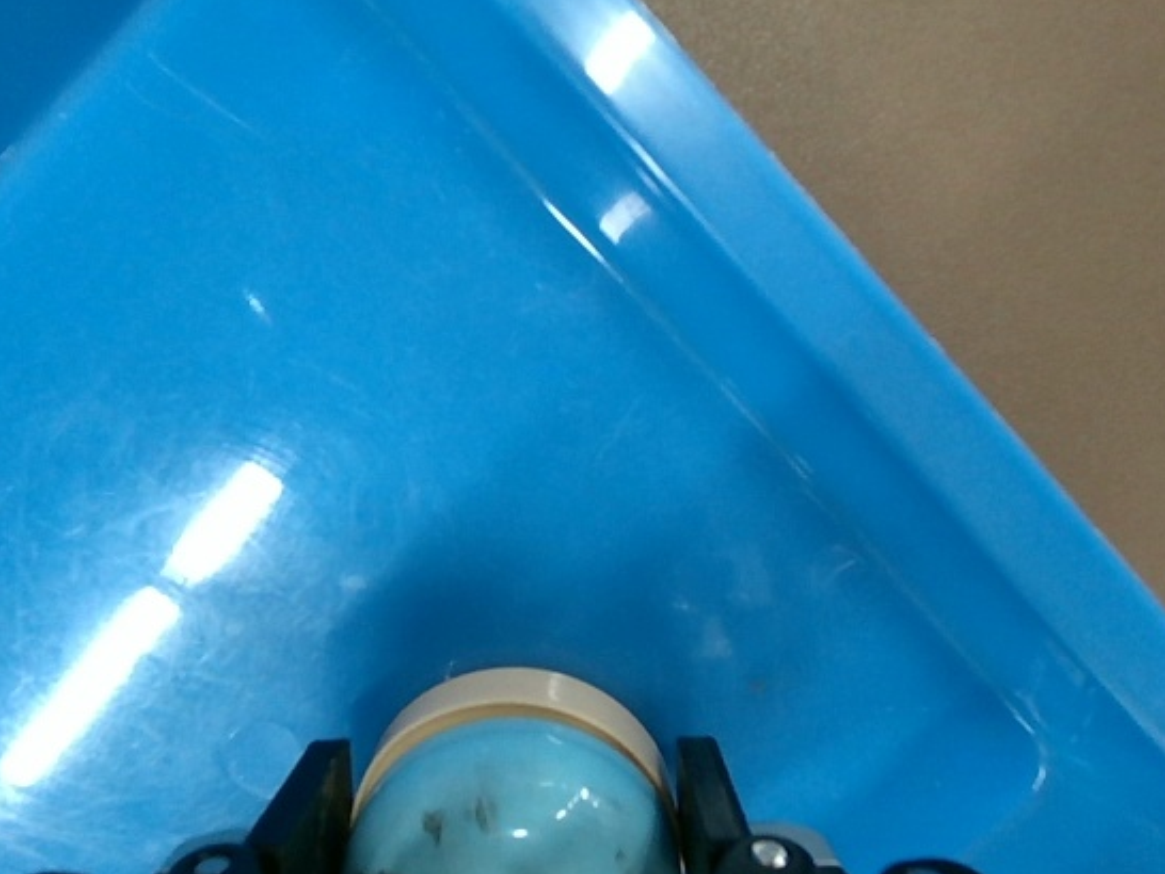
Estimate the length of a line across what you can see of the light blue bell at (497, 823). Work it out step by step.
Actual size: about 5.4 cm
Opposite edges: (350, 823), (675, 823)
Size in pixels = 675 - 350 = 325 px
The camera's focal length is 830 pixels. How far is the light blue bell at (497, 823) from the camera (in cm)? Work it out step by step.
Distance from the camera = focal length * actual size / size in pixels = 830 * 5.4 / 325 = 13.8 cm
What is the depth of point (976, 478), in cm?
12.2
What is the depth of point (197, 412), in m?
0.15
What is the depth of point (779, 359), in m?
0.13
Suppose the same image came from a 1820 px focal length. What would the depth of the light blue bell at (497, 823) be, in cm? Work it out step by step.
Distance from the camera = focal length * actual size / size in pixels = 1820 * 5.4 / 325 = 30.2 cm
